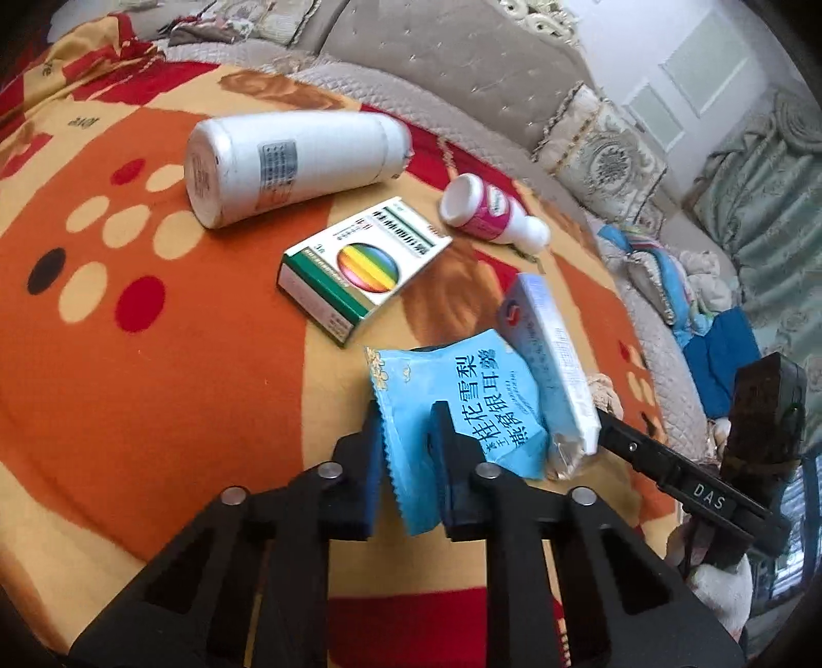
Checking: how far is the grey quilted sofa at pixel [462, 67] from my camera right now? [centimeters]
Somewhere near 99 centimeters.
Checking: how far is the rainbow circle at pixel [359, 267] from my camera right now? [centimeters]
Somewhere near 15 centimeters.
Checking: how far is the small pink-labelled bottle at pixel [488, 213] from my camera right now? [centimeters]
Somewhere near 24 centimeters.
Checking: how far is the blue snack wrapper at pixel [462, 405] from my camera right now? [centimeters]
Somewhere near 13 centimeters.
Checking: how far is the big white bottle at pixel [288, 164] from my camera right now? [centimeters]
Somewhere near 14 centimeters.
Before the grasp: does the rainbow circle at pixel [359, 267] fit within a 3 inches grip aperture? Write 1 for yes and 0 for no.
1
